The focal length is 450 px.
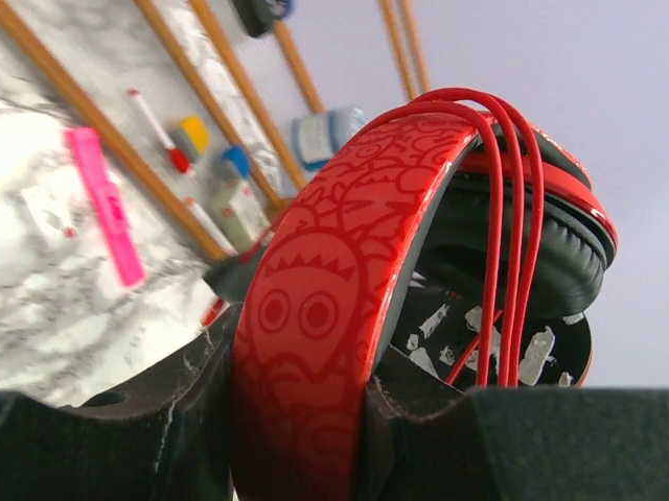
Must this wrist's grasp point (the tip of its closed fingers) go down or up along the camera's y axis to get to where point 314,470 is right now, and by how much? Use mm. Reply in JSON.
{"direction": "down", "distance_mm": 24}

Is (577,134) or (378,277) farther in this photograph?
(577,134)

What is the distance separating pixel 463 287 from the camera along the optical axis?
0.649 ft

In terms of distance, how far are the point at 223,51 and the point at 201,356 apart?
1.172ft

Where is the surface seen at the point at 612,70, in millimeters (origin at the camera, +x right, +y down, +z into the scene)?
(392, -255, 649)

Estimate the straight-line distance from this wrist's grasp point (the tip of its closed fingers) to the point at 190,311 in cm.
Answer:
43.5

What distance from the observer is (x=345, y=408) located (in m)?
0.09

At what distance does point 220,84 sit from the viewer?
0.64 metres

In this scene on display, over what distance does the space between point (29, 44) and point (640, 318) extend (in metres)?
0.82

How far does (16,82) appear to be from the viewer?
0.37 metres

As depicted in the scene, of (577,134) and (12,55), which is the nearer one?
(12,55)

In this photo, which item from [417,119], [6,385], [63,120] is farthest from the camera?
[63,120]

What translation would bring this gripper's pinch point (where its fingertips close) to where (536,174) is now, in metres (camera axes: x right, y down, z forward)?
(0.078, -0.045, 0.000)

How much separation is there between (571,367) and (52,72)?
0.45 m

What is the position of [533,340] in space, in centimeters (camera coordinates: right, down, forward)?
(10.3, 4.7, 23.7)

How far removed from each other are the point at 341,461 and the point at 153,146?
0.48 metres

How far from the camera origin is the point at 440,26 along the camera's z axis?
0.71 m

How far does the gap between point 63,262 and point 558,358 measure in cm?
39.6

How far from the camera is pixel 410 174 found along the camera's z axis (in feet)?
0.35

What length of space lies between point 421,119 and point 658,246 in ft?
2.27

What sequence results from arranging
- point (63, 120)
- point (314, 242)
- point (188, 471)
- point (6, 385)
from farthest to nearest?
point (63, 120), point (6, 385), point (314, 242), point (188, 471)

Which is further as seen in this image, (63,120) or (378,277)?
(63,120)

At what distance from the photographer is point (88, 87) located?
43.4 centimetres

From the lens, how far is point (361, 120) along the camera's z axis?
0.51 meters

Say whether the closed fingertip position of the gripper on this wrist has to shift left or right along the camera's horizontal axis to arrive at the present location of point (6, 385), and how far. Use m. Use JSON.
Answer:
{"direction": "left", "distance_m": 0.242}

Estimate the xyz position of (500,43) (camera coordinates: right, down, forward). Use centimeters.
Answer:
(24.9, -31.2, 68.7)

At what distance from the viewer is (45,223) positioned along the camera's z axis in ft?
1.20
